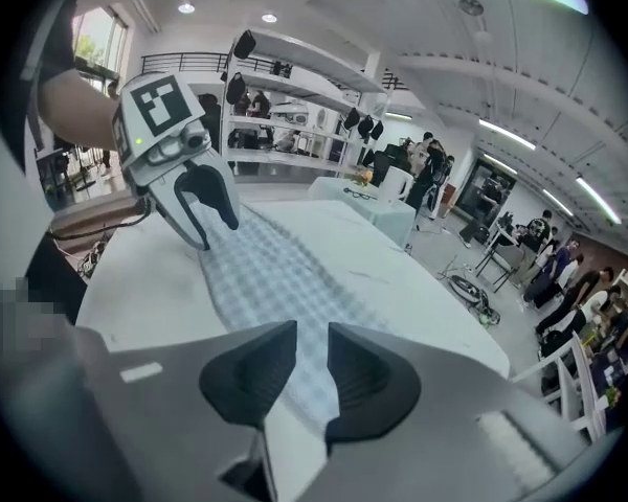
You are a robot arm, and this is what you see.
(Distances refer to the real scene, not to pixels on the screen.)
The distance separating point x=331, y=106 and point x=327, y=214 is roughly 2.13 m.
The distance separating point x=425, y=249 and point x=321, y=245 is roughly 2.40 m.
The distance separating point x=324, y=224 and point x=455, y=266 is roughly 2.66 m.
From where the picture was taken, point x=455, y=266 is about 1.95 m away.
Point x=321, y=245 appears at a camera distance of 0.35 m.
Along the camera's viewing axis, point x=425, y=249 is 2.09 m out.
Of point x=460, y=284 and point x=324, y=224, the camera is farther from point x=460, y=284.
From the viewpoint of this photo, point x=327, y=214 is 0.47 m away.
